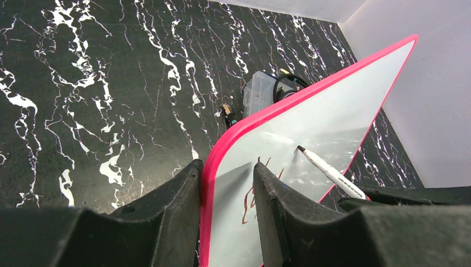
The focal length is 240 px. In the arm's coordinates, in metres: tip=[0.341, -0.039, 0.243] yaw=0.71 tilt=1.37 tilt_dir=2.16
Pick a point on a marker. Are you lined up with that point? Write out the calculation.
Marker: at (332, 173)
Where the gripper would land if lowered straight down: (227, 164)
Offset right in the picture ≈ 0.108 m
Offset up in the picture ≈ 0.012 m (as if seen from straight overhead; perspective puts the point's pixel below the landing spot)
Picture right, in the arm's axes = (cos(yaw), sin(yaw)) = (cos(0.71), sin(0.71)) = (0.758, 0.652)
Picture up, in the arm's axes = (-sin(yaw), cos(yaw)) = (-0.652, 0.758)
Move = offset right · picture right + offset up · picture up = 0.108 · (0.758, 0.652) + 0.012 · (-0.652, 0.758) = (0.074, 0.080) m
Goal = tip + move = (0.341, -0.039) + (0.074, 0.080) = (0.415, 0.041) m
Length of the move = √(0.074² + 0.080²) = 0.109 m
Lined up (within 0.02 m)? 0.109 ≥ 0.02, so no
